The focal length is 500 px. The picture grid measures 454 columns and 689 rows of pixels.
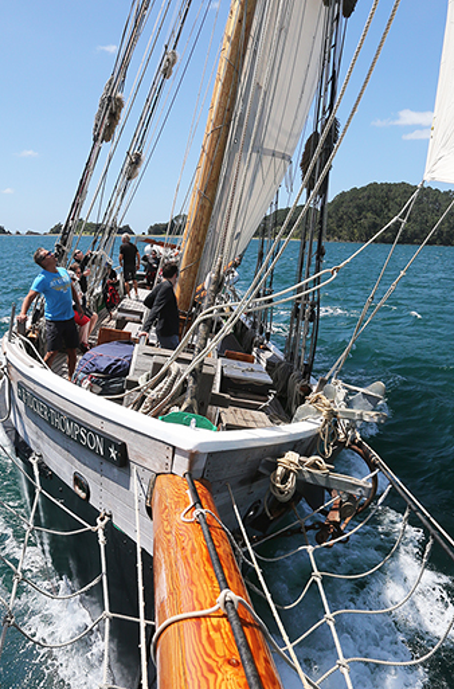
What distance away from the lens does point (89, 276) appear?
38.5 ft

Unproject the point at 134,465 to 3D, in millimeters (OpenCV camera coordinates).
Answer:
(-657, 869, 3491)

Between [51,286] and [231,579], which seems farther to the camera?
[51,286]

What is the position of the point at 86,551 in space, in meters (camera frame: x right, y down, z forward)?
(-1.39, 2.05, 4.73)

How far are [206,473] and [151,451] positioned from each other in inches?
15.8

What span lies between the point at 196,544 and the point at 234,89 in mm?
6260

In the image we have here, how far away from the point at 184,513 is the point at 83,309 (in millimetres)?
7100

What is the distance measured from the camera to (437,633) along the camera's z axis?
5.05 metres

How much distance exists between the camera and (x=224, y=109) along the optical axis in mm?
6960

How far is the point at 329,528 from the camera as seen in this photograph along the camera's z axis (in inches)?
171

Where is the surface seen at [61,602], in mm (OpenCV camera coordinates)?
(-1990, 3084, 5619)

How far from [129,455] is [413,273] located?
48387 mm

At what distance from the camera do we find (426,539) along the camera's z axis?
709 centimetres

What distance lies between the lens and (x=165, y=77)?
10.7 m

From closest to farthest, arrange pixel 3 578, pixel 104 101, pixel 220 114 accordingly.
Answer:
pixel 3 578, pixel 220 114, pixel 104 101

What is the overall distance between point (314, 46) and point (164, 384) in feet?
25.9

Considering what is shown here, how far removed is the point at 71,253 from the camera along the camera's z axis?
12.8 meters

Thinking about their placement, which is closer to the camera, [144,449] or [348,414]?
[144,449]

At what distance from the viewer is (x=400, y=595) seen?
5682 mm

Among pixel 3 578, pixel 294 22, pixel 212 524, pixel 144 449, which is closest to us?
pixel 212 524

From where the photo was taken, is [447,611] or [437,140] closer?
[437,140]

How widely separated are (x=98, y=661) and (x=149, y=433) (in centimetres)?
310

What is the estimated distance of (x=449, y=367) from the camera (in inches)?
580
